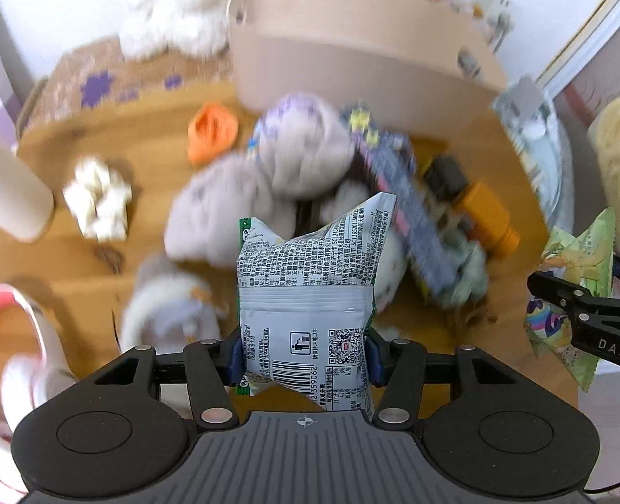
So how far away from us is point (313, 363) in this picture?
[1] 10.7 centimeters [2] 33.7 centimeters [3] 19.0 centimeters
[1]
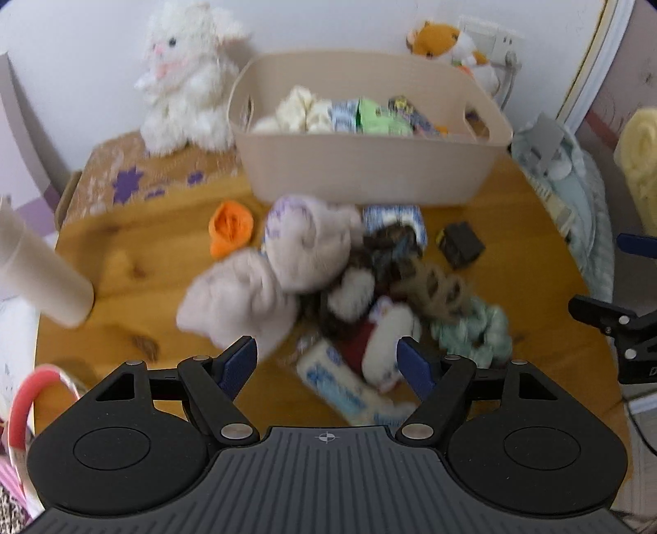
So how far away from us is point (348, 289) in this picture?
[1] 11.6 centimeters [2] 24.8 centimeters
[2]
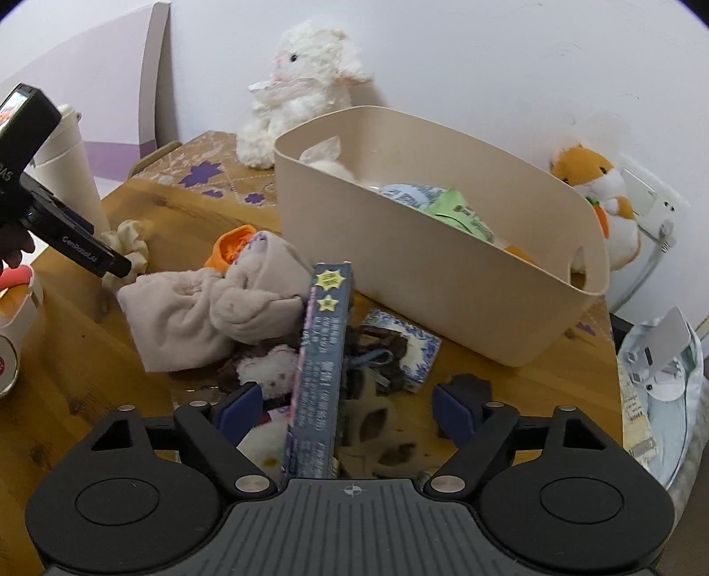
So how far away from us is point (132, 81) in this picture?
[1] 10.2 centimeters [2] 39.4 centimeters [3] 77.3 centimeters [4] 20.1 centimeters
[2]
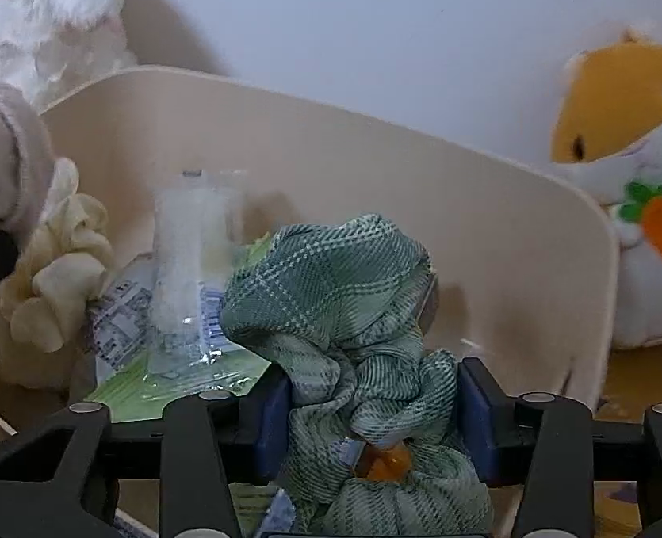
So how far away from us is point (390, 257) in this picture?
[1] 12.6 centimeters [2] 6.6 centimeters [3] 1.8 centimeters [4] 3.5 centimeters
[1]
